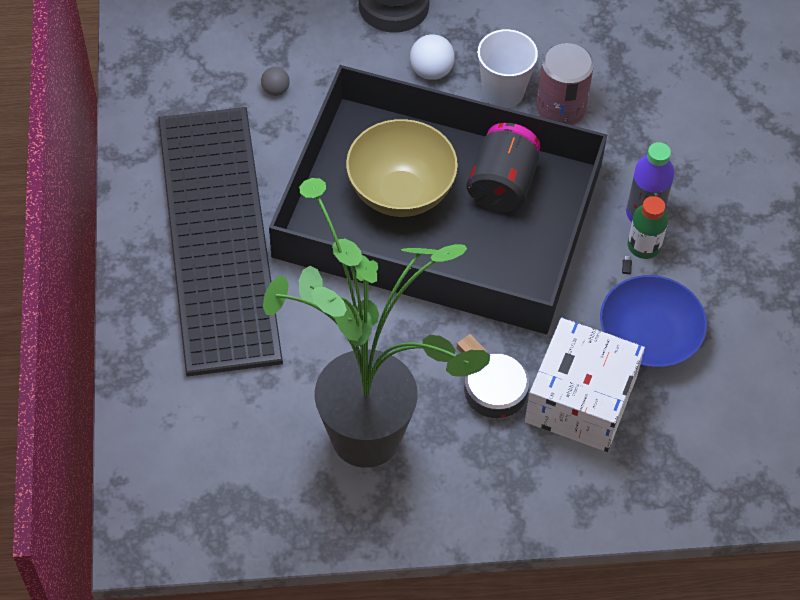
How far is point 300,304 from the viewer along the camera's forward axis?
239.2cm

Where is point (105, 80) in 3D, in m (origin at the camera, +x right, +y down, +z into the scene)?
(-0.439, -0.327, 2.592)

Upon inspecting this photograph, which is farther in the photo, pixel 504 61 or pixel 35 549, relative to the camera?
pixel 504 61

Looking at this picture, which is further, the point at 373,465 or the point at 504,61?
the point at 504,61

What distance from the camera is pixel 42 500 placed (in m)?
2.155

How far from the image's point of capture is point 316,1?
268.0 centimetres

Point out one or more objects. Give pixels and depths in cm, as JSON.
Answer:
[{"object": "ball", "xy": [432, 57], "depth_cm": 255.0}, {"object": "bowl", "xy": [401, 167], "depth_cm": 250.7}]

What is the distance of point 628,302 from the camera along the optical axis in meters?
2.389

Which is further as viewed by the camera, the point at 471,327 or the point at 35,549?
the point at 471,327

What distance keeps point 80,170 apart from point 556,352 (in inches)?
35.42

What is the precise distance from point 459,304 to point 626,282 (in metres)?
0.231

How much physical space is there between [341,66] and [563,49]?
321 millimetres

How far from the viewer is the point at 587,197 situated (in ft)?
7.898

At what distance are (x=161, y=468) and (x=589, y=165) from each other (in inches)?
30.03

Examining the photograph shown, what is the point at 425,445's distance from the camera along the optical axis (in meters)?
2.281

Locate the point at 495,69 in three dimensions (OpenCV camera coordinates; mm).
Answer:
(142, -343, 2589)

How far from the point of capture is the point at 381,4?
2.633 meters

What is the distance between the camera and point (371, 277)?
200.8cm
